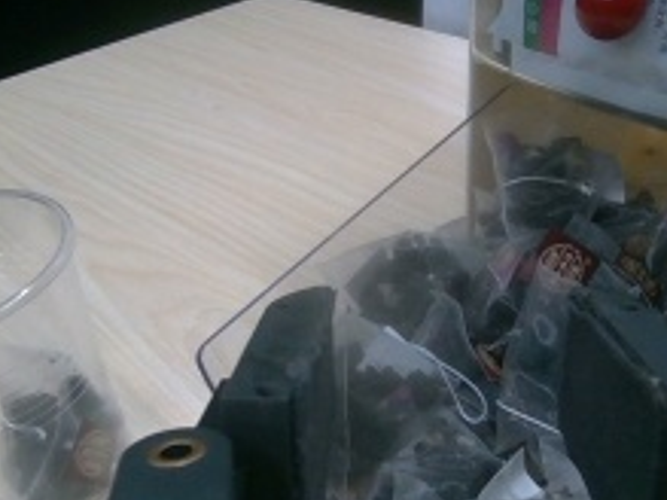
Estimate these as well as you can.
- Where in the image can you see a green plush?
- This image doesn't seem to have a green plush in it.
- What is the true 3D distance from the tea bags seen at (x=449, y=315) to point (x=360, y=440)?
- 0.052 m
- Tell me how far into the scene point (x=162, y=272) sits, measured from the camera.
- 0.323 m
